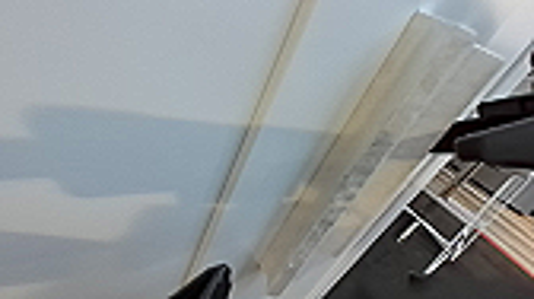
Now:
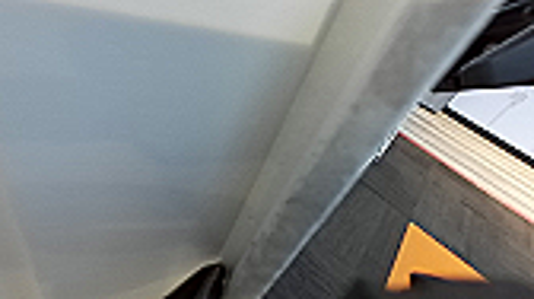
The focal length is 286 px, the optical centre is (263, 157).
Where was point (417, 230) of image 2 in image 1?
out of view
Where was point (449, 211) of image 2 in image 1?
out of view
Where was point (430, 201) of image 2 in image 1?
out of view
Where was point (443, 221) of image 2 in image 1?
out of view
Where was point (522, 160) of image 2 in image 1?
out of view
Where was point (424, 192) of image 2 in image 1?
out of view
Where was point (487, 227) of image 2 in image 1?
out of view
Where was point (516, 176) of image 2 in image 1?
out of view
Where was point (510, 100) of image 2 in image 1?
out of view
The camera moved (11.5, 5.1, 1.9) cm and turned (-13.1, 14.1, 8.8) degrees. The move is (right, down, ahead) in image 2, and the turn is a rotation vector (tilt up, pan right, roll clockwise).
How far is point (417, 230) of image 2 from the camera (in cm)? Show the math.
Same point in image 1: out of view, so can't triangulate
Estimated depth ≈ 155.8 cm
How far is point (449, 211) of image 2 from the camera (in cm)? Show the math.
Same point in image 1: out of view, so can't triangulate
Estimated depth ≈ 174.3 cm
